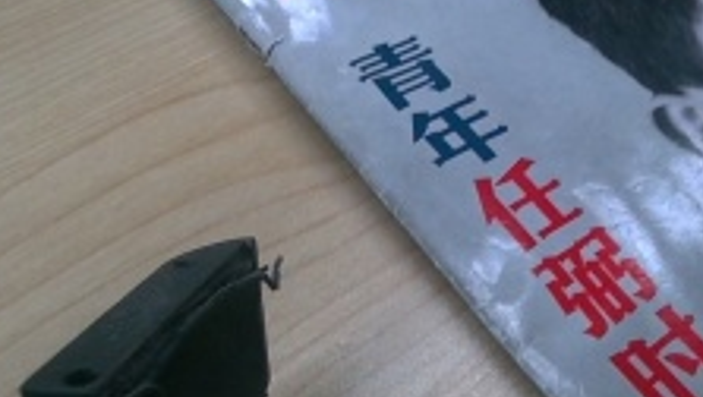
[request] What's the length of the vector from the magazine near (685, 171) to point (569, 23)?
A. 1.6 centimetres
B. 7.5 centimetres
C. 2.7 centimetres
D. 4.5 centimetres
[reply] D. 4.5 centimetres
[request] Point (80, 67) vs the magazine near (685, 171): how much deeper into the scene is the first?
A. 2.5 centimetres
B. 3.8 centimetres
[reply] B. 3.8 centimetres
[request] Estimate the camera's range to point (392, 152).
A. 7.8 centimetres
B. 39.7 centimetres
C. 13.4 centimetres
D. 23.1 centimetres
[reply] C. 13.4 centimetres
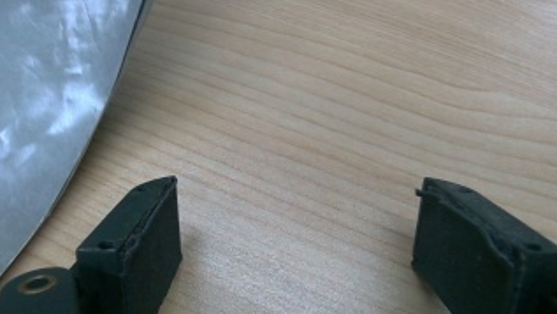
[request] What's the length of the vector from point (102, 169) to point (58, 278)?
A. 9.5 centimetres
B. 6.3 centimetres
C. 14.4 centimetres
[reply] B. 6.3 centimetres
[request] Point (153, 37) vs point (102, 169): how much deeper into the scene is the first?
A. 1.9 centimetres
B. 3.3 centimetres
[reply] B. 3.3 centimetres
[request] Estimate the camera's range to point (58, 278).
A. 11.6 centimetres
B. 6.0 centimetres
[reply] B. 6.0 centimetres
